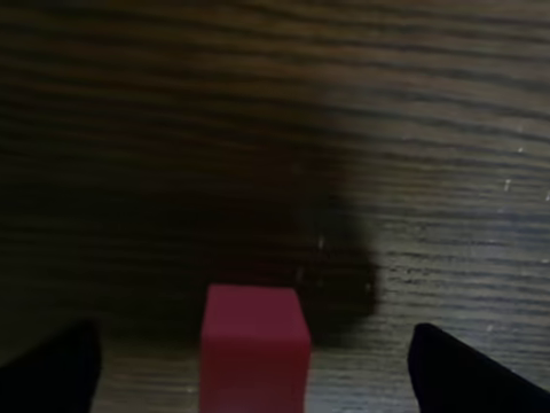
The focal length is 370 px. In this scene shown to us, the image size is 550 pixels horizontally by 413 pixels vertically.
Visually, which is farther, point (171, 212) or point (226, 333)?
point (171, 212)

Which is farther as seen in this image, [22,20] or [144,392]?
[144,392]

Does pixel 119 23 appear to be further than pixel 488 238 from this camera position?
No

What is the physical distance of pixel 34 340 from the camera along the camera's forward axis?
0.353ft

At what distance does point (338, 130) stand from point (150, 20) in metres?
0.056

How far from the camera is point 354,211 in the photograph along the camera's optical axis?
0.350 ft

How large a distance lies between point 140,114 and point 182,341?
0.068 metres

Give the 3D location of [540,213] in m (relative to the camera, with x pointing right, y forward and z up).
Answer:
(0.076, 0.111, -0.002)

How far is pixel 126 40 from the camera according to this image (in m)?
0.093

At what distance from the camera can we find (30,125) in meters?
0.095

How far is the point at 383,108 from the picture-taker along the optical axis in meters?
0.101

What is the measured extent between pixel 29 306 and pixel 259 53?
98mm

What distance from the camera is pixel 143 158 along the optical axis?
3.90 inches

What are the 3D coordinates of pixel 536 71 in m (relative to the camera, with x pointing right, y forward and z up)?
(0.069, 0.102, 0.036)

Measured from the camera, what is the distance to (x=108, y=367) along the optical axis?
11.1 cm

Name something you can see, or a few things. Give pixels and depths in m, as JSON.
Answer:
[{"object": "pink cube", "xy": [253, 345], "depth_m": 0.079}]

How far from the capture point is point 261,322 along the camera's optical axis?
8.6 centimetres
